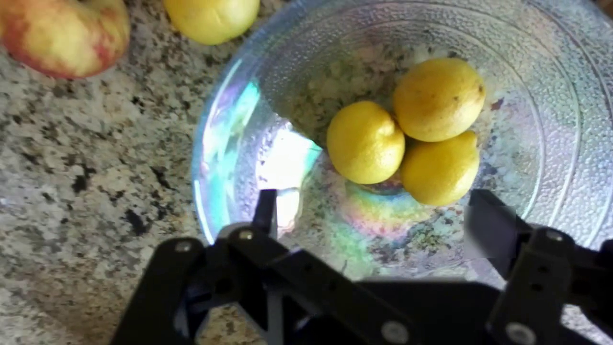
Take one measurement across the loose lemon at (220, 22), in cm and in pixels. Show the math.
Actual size ~ 5.7 cm
Edges: (171, 22), (253, 22)
Size in pixels = 253 - 171 = 82 px
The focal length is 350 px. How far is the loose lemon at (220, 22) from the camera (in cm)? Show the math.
Depth = focal length * actual size / size in pixels = 350 * 5.7 / 82 = 24.3 cm
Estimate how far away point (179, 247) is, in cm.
10.5
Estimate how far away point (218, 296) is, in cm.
11.5
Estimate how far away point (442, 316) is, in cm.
8.4
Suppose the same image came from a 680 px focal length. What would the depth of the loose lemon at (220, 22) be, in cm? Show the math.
Depth = focal length * actual size / size in pixels = 680 * 5.7 / 82 = 47.3 cm
